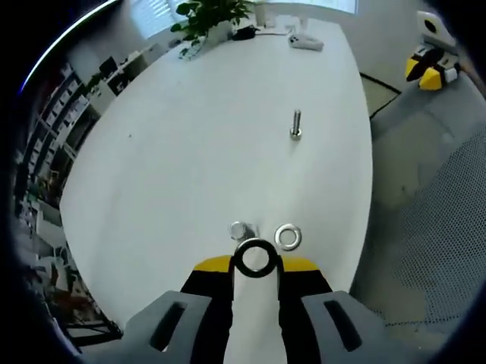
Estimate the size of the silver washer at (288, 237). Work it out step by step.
Real span ~ 3.7 cm
Opposite edges: (274, 237), (301, 237)
Span in pixels = 301 - 274 = 27 px
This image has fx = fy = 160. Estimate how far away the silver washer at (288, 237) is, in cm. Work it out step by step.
Distance from the camera = focal length * real span / span in pixels = 160 * 3.7 / 27 = 21.9 cm
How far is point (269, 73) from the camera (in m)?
0.37
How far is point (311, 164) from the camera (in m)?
0.25
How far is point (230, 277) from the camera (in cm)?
8.3
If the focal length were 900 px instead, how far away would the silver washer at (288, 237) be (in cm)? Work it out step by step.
Distance from the camera = focal length * real span / span in pixels = 900 * 3.7 / 27 = 123.3 cm
